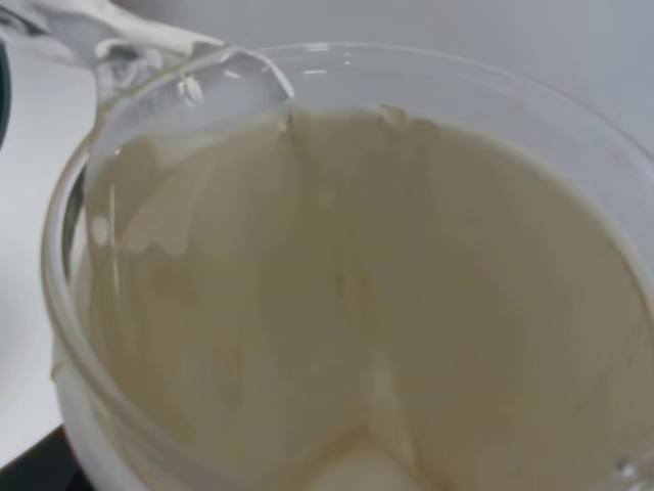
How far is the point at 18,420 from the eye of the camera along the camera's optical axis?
249 millimetres

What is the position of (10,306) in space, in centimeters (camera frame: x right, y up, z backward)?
(-12.2, -2.3, -24.2)

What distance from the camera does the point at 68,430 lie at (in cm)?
8.8

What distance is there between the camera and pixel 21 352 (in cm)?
24.8

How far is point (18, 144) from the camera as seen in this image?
0.240 metres

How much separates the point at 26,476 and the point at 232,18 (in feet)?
0.970

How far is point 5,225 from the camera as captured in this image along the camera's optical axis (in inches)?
9.33

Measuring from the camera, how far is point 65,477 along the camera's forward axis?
0.253 ft

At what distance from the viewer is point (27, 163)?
0.243 m

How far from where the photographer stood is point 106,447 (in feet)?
0.294

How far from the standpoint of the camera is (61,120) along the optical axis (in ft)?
0.835

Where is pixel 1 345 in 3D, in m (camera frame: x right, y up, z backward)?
(-0.125, -0.038, -0.240)

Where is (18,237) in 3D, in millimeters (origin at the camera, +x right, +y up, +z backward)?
(-119, 3, -242)
